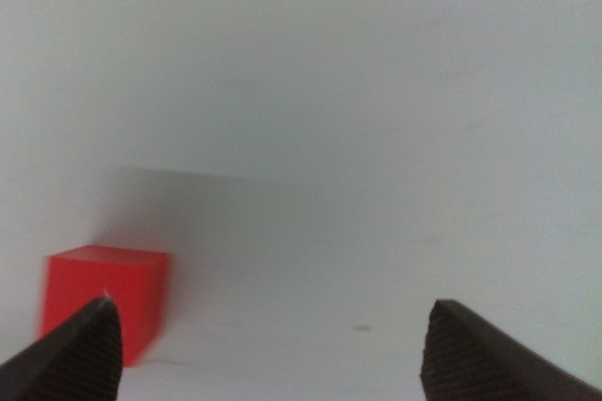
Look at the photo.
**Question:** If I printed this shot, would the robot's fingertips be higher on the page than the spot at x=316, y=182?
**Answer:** no

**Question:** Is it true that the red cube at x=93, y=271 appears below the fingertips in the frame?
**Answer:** no

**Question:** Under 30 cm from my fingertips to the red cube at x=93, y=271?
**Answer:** yes

